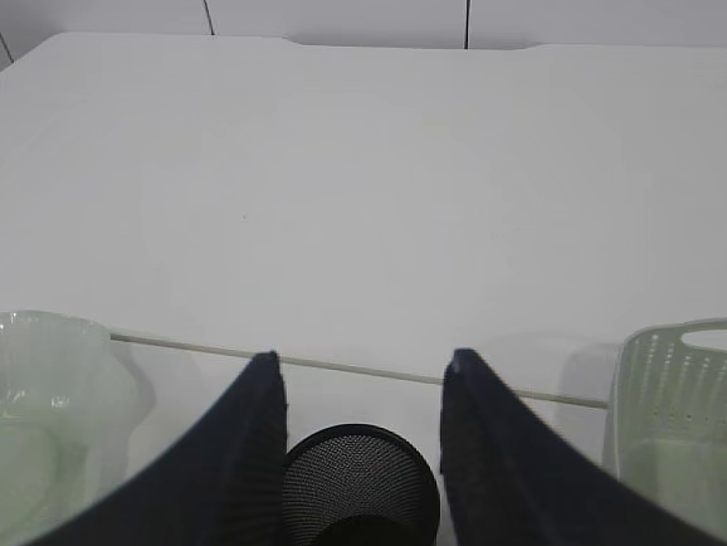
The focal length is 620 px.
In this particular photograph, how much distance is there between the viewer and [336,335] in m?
0.512

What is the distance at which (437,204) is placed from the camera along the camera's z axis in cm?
62.8

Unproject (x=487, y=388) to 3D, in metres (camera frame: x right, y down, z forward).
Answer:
(0.020, 0.018, 0.100)

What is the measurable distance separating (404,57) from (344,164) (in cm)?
27.8

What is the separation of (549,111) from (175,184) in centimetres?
44.9

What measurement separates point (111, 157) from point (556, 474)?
29.95 inches

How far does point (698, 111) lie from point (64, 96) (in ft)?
2.733

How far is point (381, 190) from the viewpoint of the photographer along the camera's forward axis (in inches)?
25.65

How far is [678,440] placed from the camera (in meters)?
0.418

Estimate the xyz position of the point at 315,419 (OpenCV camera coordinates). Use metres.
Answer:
(-0.035, 0.106, 0.455)

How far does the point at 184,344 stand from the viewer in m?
0.519

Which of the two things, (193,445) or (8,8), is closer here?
(193,445)

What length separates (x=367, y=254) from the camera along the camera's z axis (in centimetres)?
58.0

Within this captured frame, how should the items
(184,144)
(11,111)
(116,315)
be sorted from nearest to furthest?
(116,315), (184,144), (11,111)

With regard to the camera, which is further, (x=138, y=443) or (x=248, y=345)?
(x=248, y=345)

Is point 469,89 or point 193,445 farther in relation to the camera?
point 469,89

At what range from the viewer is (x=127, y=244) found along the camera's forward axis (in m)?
0.621

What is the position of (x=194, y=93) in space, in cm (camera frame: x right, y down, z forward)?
(-23.5, -24.9, 84.9)

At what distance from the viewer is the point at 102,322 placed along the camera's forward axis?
543 mm

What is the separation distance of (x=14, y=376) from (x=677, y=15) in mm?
861

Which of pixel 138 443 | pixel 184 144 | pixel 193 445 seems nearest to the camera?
pixel 193 445

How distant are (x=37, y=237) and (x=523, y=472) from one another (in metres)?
0.669

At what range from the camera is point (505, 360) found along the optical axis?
48.0 cm
